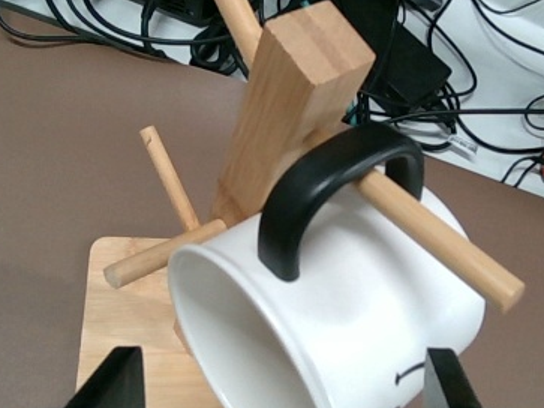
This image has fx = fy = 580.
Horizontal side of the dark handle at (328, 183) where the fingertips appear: left
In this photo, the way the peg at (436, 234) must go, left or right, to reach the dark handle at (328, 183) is left.
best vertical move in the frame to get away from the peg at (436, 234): down
